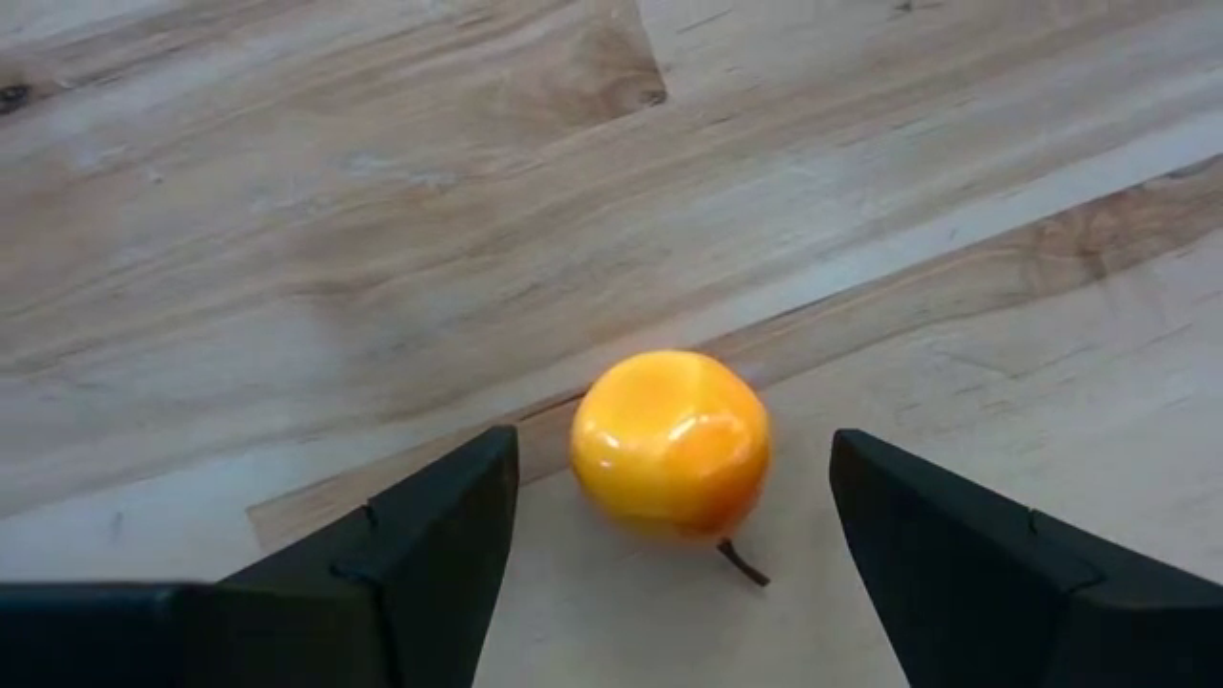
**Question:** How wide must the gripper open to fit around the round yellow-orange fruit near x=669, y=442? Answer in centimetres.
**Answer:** It measures about 3.0 centimetres.

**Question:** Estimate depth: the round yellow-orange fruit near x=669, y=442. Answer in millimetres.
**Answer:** The round yellow-orange fruit near x=669, y=442 sits about 91 millimetres away.

